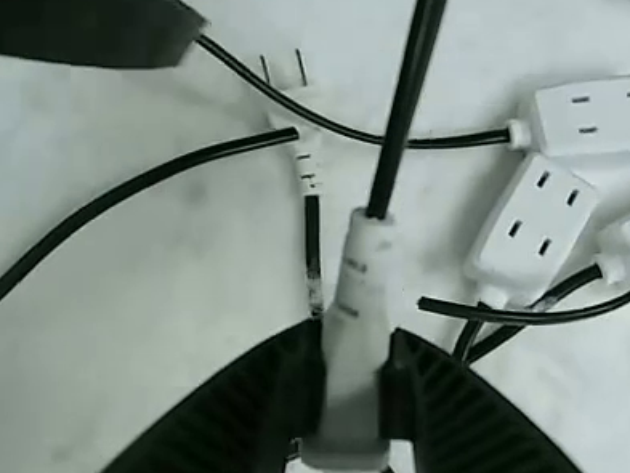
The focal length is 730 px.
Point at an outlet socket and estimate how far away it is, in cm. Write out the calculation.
Position in the image: (595, 119)
Opposite edges: (585, 82), (585, 161)
Apparent size = 161 - 82 = 79 px
True size ~ 3.0 cm
Distance = focal length * true size / apparent size = 730 * 3.0 / 79 = 27.7 cm
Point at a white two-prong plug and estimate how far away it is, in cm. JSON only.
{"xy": [355, 276], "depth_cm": 12.1}
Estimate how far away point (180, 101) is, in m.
0.264
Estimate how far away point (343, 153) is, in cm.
27.0
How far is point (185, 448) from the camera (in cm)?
9.9
